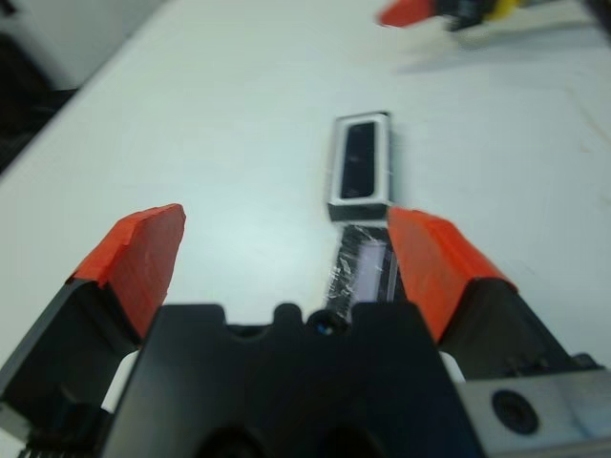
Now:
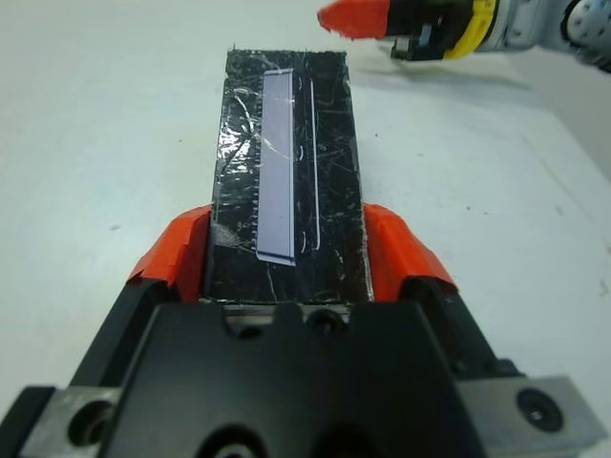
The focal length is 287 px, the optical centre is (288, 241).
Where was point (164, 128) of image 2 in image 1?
[287, 148]
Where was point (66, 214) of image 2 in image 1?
[252, 204]
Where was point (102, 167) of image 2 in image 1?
[261, 178]
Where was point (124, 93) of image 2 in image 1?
[262, 131]
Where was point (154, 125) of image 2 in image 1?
[281, 148]
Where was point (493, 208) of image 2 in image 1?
[524, 152]
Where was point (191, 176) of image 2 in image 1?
[305, 174]
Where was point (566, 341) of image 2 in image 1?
[561, 239]
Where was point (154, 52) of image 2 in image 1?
[272, 97]
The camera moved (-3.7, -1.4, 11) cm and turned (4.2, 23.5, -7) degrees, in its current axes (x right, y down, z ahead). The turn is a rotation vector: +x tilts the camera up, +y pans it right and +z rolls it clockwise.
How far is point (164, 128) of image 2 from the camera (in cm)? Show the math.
Same point in image 1: (287, 148)
Lens distortion: small
Corrected for the turn = (287, 148) rotated by (-4.2, -23.5, 7) degrees = (175, 157)
Disparity in y = 157 - 128 = 29 px
Pixels from centre = 157 - 241 = -84 px
Depth = (focal length · move down - pixels from centre · move ahead) / disparity = (287 · (-1.4) - (-84) · 11) / 29 = (-401.8 - (-924)) / 29 = 522.2 / 29 = 18.0 cm
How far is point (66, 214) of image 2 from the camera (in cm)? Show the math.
Same point in image 1: (252, 204)
Lens distortion: small
Corrected for the turn = (252, 204) rotated by (-4.2, -23.5, 7) degrees = (124, 209)
Disparity in x = 124 - 66 = 58 px
Pixels from centre = 124 - 288 = -164 px
Depth = (focal length · move right - pixels from centre · move ahead) / disparity = (287 · (-3.7) - (-164) · 11) / 58 = (-1061.9 - (-1804)) / 58 = 742.1 / 58 = 12.8 cm
